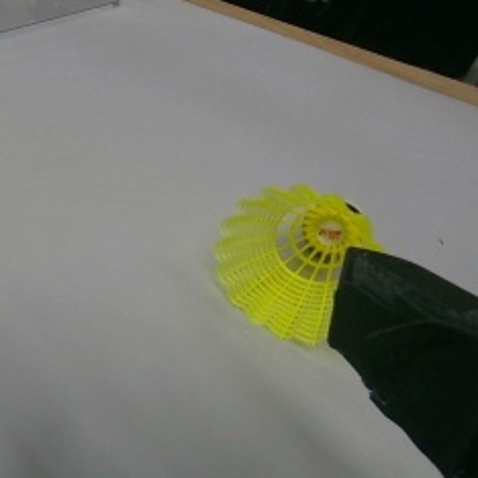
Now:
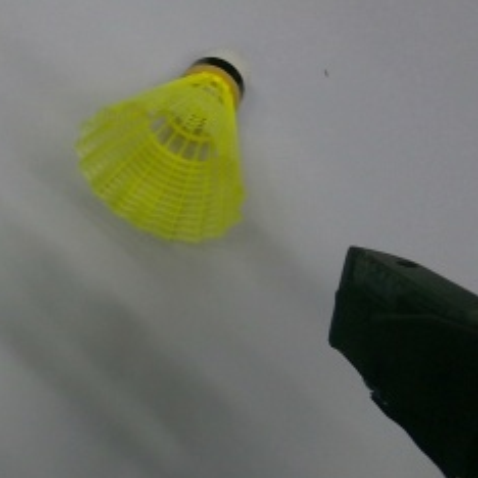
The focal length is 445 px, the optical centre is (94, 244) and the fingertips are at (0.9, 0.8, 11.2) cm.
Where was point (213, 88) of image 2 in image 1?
[340, 226]
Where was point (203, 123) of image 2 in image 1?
[329, 256]
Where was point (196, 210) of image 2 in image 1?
[314, 318]
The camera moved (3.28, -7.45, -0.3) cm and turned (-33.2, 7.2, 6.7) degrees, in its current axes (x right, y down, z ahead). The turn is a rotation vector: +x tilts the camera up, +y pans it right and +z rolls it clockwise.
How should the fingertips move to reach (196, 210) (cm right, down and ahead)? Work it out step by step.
Same point in image 1: (314, 318)
Lens distortion: small
Corrected for the turn = (314, 318) rotated by (33.2, -7.2, -6.7) degrees = (255, 26)
Disparity in y = 26 - 210 = -184 px
Pixels from centre = 26 - 244 = -218 px
Depth = (focal length · move down - pixels from centre · move ahead) / disparity = (445 · (-7.45) - (-218) · (-0.3)) / (-184) = (-3315.25 - 65.4) / (-184) = -3380.65 / (-184) = 18.4 cm
Right of the camera = (x - centre x) · depth / focal length = (196 - 94) · 18.4 / 445 = 4.2 cm
Down from the camera = (y - centre y) · depth / focal length = (210 - 244) · 18.4 / 445 = -1.4 cm
Offset = (right, down, depth) - fingertips = (4.2, -1.4, 18.4) - (0.9, 0.8, 11.2) = (3.3, -2.2, 7.2) cm
Would the fingertips close on that exact spot? no
